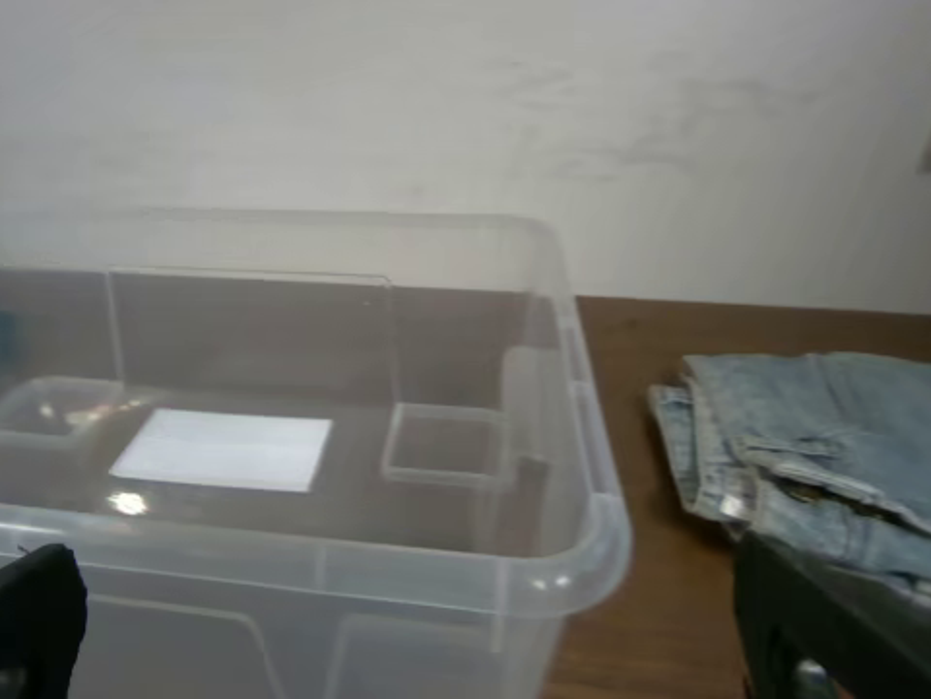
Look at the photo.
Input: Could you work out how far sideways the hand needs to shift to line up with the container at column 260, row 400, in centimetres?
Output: left by 9 cm
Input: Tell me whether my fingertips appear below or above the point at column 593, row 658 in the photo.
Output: above
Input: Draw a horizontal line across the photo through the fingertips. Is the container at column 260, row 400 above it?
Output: yes
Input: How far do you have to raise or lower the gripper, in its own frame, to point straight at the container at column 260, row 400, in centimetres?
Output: down by 15 cm
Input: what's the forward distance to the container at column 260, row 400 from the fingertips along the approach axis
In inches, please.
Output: around 12 in
